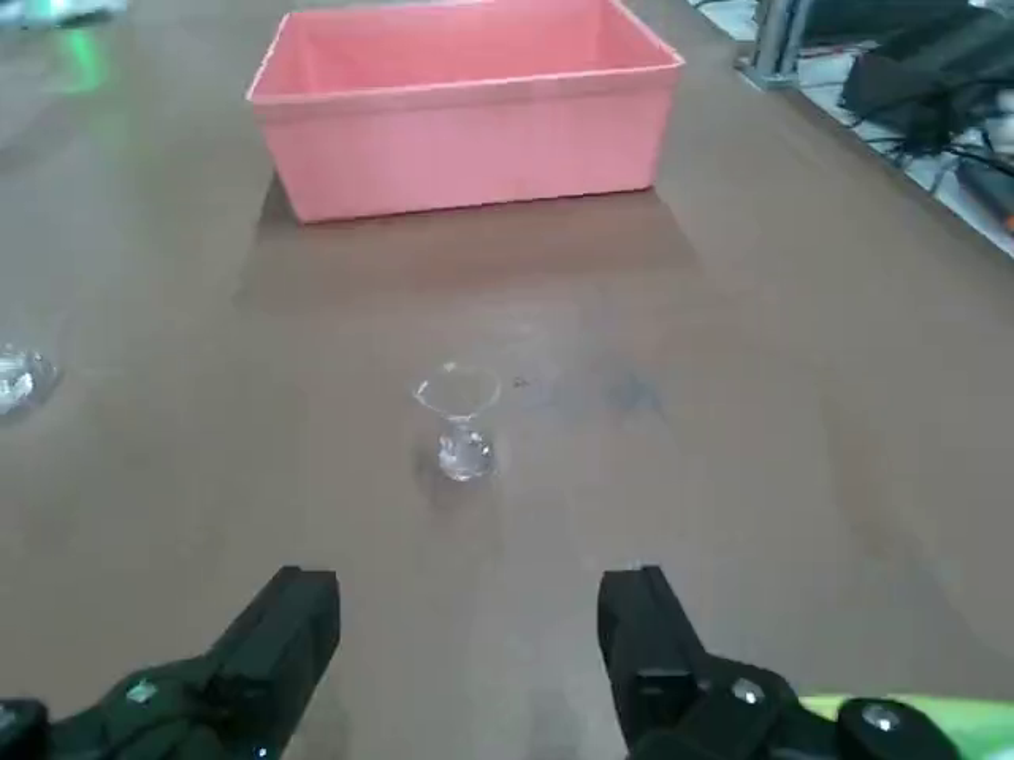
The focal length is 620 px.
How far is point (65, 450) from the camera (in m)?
0.333
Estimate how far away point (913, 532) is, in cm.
28.1
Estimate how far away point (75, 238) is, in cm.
49.9
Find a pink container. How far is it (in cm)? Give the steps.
Position in the image: (396, 110)
Endpoints: (261, 121), (675, 80)
Apparent size = √((675 − 261)² + (121 − 80)²) = 416 px
True size ≈ 30.4 cm
Distance from the camera = focal length × true size / apparent size = 620 × 30.4 / 416 = 45.3 cm
